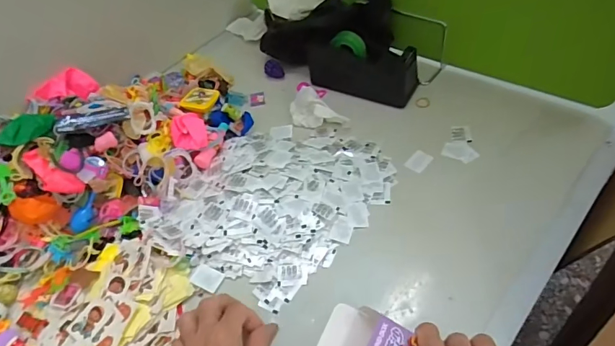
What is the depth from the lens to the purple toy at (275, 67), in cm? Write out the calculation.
Edges: (263, 69), (284, 69)
True size across the line of sight ≈ 3.2 cm
Size in the image = 284 - 263 = 21 px
Focal length ≈ 430 px
Depth = focal length * true size / size in the image = 430 * 3.2 / 21 = 65.5 cm
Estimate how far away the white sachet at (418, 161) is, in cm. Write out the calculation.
Edges: (426, 153), (411, 170)
True size across the line of sight ≈ 2.8 cm
Size in the image = sqrt((426 - 411)^2 + (170 - 153)^2) = 23 px
Depth = focal length * true size / size in the image = 430 * 2.8 / 23 = 52.3 cm
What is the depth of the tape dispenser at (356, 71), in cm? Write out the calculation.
Edges: (310, 74), (418, 77)
True size across the line of sight ≈ 15.2 cm
Size in the image = sqrt((418 - 310)^2 + (77 - 74)^2) = 108 px
Depth = focal length * true size / size in the image = 430 * 15.2 / 108 = 60.5 cm
